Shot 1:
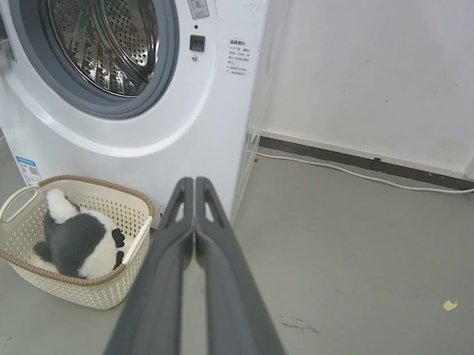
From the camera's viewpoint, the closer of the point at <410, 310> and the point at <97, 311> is the point at <97, 311>.
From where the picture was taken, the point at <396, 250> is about 30.9 inches away.
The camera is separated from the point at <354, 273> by 28.1 inches.
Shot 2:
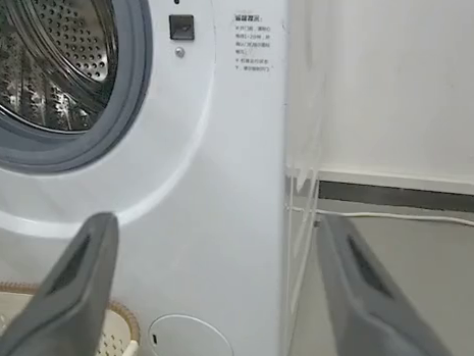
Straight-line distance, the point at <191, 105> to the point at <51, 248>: 10.5 inches.
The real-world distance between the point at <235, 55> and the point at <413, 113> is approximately 24.7 inches.
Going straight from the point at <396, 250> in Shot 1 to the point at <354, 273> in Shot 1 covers 6.1 inches.
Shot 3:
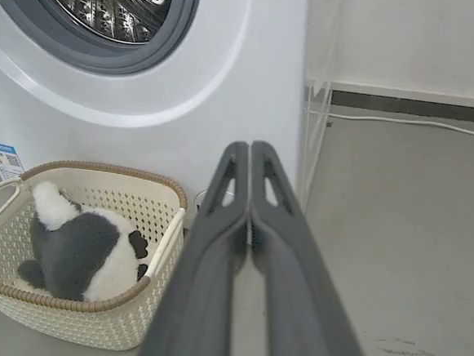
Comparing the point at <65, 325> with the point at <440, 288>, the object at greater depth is the point at <440, 288>.
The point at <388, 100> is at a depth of 39.5 inches.
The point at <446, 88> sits 37.1 inches from the camera.
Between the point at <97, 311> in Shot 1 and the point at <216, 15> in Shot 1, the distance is 22.8 inches.
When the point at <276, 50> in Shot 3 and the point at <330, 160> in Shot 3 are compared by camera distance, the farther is the point at <330, 160> in Shot 3.
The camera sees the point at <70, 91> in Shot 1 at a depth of 20.3 inches.
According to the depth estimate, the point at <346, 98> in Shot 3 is 40.8 inches from the camera.
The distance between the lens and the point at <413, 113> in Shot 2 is 37.8 inches.
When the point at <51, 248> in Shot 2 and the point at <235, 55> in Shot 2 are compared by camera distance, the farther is the point at <51, 248> in Shot 2.
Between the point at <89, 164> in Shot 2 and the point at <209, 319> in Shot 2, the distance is 8.9 inches.
